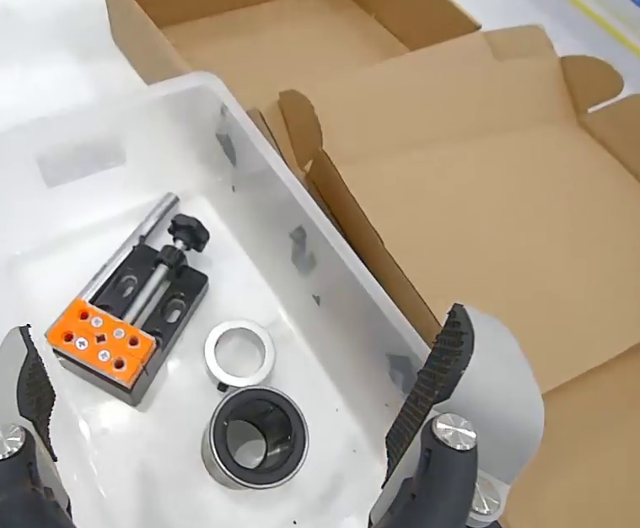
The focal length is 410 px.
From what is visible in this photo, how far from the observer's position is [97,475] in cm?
22.2

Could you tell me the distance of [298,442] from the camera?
0.692 ft

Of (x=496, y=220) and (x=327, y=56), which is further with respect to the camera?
(x=327, y=56)

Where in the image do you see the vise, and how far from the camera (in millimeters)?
(128, 314), 250 millimeters

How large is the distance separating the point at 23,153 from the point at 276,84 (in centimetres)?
27.7

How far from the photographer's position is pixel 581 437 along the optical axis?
0.33 meters

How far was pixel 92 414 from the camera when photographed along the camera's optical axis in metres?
0.24

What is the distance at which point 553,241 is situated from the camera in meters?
0.34

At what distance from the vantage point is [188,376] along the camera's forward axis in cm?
26.8

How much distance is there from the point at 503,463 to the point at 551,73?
47.2 cm

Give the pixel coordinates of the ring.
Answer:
[238,349]

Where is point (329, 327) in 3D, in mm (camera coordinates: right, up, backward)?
(3, -45, -283)

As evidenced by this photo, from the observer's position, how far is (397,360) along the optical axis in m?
0.24

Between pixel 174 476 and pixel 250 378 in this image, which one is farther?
pixel 250 378

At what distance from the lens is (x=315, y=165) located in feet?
0.90

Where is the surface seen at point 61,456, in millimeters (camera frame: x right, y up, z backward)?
(-162, -121, -220)

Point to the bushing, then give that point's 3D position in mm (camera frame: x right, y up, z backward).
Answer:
[255, 438], at (-44, -115, -255)

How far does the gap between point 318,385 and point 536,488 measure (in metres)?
0.17

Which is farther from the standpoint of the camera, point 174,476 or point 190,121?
point 190,121

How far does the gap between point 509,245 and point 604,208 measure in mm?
116
